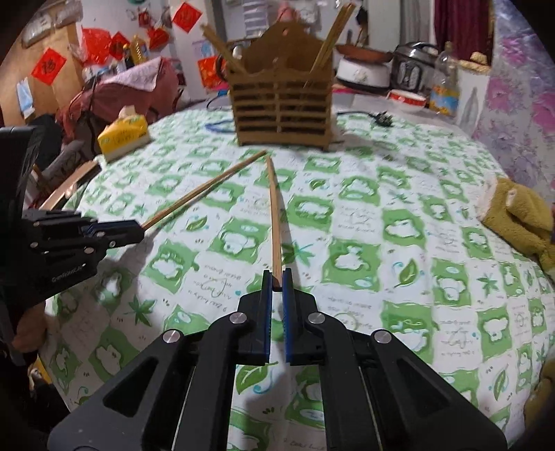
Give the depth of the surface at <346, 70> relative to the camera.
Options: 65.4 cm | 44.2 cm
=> 65.4 cm
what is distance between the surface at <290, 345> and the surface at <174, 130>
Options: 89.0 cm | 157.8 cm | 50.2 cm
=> 50.2 cm
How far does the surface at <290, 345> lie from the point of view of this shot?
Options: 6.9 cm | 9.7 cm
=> 6.9 cm
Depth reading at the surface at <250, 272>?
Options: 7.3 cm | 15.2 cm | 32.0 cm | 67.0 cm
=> 15.2 cm
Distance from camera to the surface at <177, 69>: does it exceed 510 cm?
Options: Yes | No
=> No
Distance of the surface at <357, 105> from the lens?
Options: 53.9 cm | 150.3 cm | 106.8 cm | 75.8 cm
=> 53.9 cm
